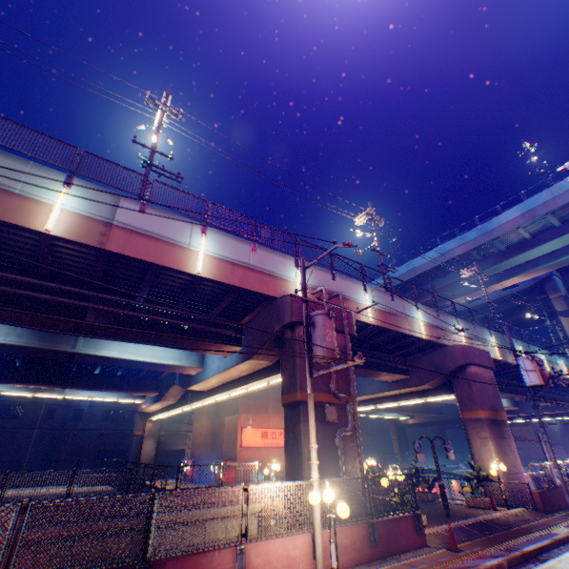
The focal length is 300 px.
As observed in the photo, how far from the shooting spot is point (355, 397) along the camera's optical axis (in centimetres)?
1294

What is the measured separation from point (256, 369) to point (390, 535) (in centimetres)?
921

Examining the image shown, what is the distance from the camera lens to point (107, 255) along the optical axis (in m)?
10.9

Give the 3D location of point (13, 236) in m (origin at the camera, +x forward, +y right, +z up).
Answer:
(10.19, -9.19, 1.60)

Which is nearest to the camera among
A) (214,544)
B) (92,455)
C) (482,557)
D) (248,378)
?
(214,544)

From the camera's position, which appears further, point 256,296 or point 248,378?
point 248,378

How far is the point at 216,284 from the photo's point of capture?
1359 cm

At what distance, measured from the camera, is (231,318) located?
1623 centimetres

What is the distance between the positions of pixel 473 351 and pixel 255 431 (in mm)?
19161

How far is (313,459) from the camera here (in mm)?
9030

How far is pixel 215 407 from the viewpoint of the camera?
106ft

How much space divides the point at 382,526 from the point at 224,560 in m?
5.54

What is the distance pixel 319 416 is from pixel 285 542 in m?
4.58

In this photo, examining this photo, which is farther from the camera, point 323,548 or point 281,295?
point 281,295

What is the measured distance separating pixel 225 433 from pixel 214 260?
73.2 ft

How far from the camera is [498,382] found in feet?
101

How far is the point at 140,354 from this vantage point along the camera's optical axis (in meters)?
18.0

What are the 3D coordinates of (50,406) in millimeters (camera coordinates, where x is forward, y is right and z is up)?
(39467, -31135, -16253)

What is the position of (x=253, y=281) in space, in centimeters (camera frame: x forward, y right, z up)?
(1369, -143, 10)

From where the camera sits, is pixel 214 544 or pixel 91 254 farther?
pixel 91 254

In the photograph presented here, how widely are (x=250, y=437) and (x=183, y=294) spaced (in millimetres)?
18912

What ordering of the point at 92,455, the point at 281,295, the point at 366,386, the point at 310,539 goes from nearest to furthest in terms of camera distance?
the point at 310,539 < the point at 281,295 < the point at 366,386 < the point at 92,455

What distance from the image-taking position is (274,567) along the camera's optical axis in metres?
7.48
